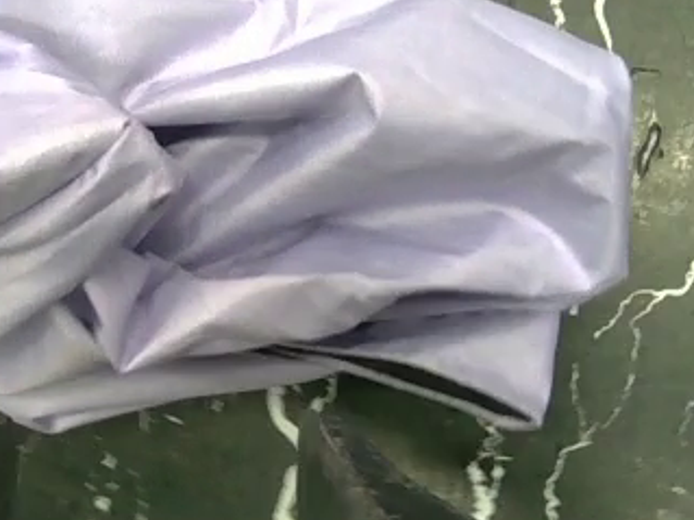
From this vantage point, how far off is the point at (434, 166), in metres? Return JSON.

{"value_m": 0.161}

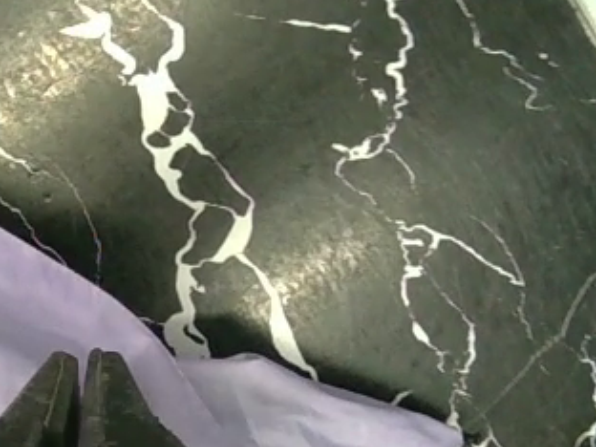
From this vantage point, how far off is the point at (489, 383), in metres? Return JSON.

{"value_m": 0.262}

